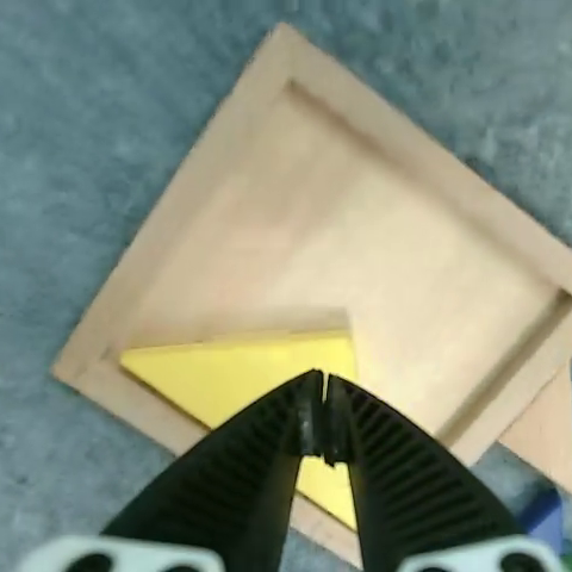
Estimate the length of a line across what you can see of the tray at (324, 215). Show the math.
True span ≈ 12.0 cm
Opposite edges: (165, 195), (493, 441)
Span in the image = √((493 − 165)² + (441 − 195)²) = 410 px
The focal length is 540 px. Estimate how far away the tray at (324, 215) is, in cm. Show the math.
Depth = focal length × true span ÷ span in the image = 540 × 12.0 ÷ 410 = 15.8 cm
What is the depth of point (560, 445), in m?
0.166
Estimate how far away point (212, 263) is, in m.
0.159
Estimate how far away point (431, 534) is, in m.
0.080
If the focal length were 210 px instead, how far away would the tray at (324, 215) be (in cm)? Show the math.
Depth = focal length × true span ÷ span in the image = 210 × 12.0 ÷ 410 = 6.1 cm
